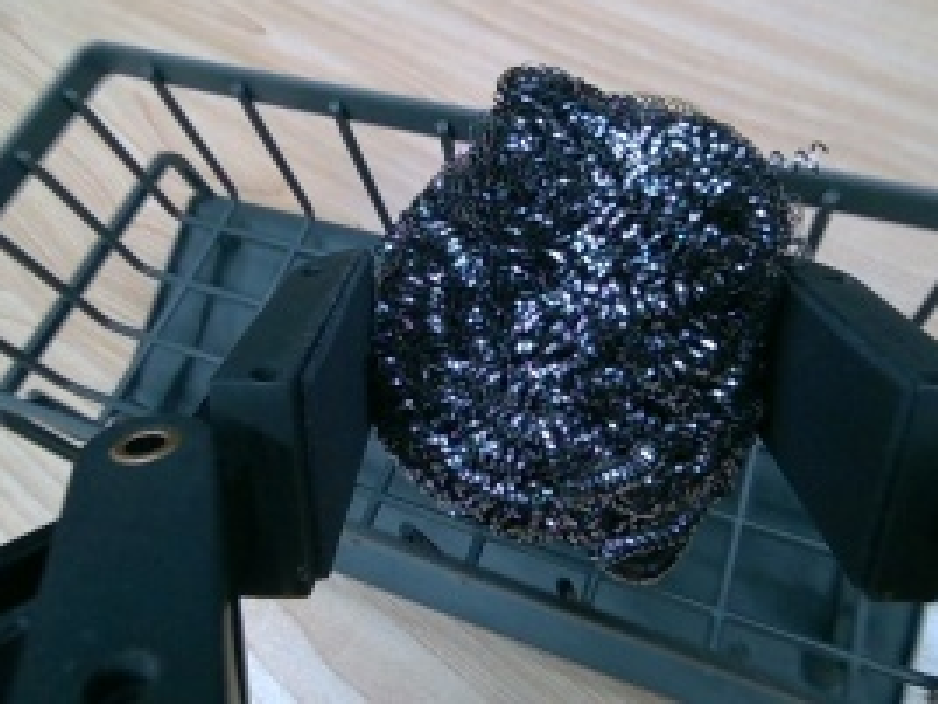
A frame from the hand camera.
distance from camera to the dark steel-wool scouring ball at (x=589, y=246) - 89 millimeters
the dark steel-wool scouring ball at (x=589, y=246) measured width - 51 millimeters
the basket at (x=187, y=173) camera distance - 235 millimeters
